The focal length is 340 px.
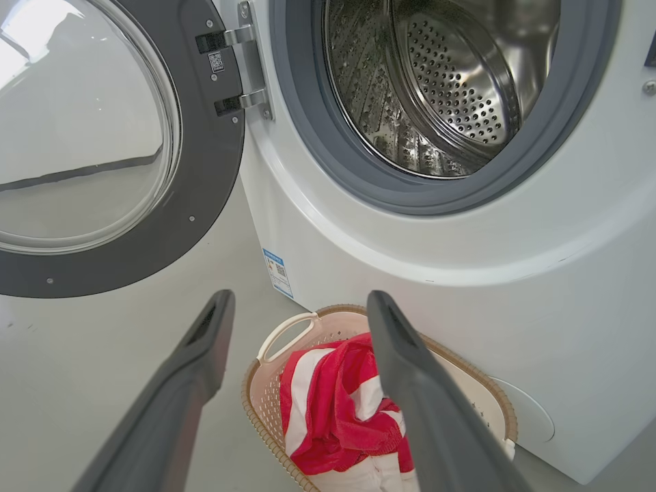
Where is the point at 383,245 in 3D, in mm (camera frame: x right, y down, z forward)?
(75, -1, 469)

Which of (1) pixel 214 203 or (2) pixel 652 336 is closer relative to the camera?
(2) pixel 652 336

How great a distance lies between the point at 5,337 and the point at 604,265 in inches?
44.32

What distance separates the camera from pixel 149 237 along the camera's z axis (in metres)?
0.47

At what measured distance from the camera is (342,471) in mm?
399

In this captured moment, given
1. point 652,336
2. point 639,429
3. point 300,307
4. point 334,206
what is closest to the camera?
point 652,336

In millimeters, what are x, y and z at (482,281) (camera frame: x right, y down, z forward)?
(160, 37, 369)

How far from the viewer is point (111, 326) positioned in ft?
2.38

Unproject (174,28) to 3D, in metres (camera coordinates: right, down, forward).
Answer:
(-0.181, -0.259, 0.372)

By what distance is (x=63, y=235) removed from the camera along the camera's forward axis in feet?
1.31

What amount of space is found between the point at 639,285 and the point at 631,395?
0.403 ft

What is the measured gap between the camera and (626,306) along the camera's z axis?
284mm

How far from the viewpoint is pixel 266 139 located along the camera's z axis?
1.718 ft

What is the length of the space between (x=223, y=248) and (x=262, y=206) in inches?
15.37

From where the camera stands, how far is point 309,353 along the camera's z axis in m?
0.43

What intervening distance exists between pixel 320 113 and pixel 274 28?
121 mm

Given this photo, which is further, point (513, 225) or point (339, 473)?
point (339, 473)

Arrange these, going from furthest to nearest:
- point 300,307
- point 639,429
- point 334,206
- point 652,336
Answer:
1. point 300,307
2. point 334,206
3. point 639,429
4. point 652,336

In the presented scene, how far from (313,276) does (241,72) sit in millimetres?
350

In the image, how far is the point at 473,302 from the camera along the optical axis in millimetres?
388

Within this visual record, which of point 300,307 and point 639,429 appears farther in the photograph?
point 300,307

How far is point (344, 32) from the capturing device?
0.54 m

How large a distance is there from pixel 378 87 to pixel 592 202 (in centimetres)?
42.6
